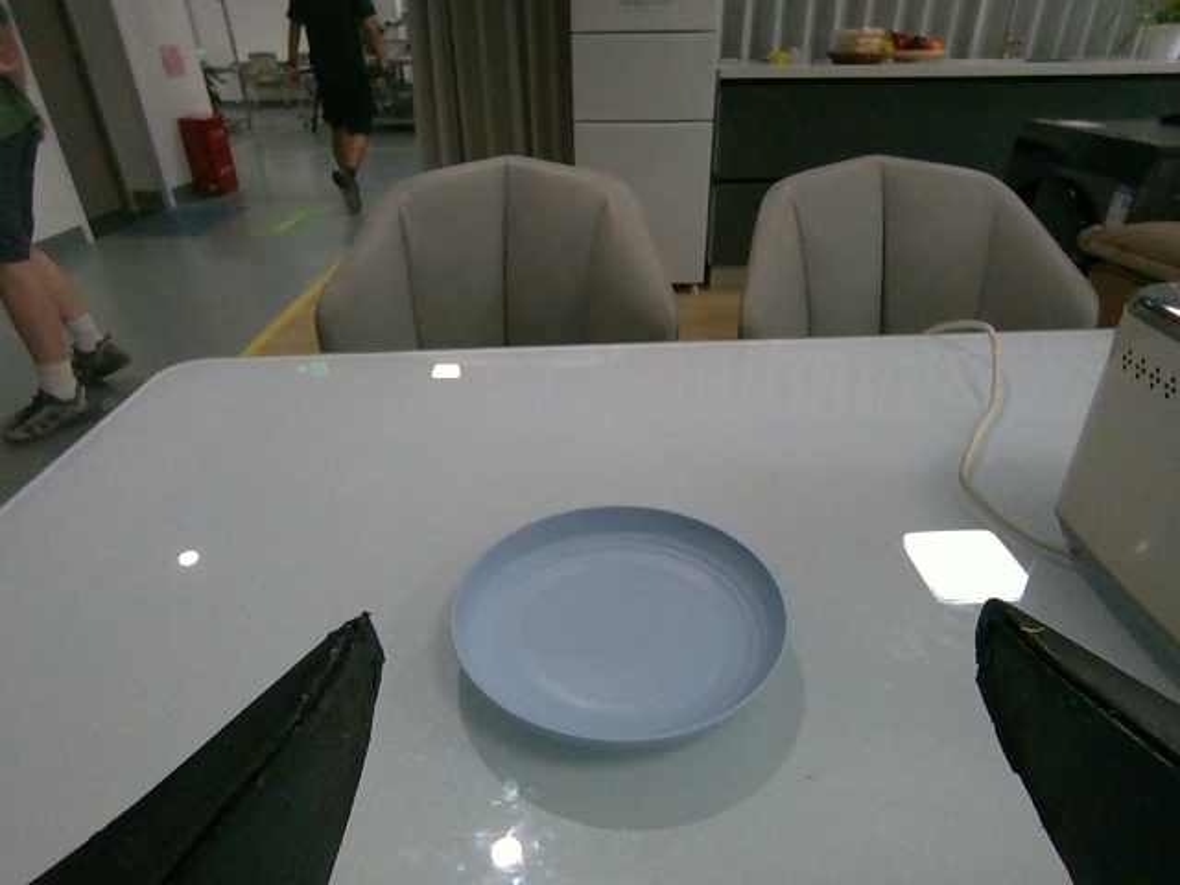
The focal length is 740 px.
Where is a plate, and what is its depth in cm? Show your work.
Location: (616, 625)
Endpoints: (452, 626), (784, 626)
Span in the image = 784 - 452 = 332 px
Real span ≈ 19.2 cm
Depth = focal length · real span / span in the image = 740 · 19.2 / 332 = 42.8 cm
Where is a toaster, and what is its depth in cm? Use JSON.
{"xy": [1120, 489], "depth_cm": 44.2}
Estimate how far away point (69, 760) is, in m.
0.382
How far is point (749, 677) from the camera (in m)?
0.410
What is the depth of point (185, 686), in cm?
42.2
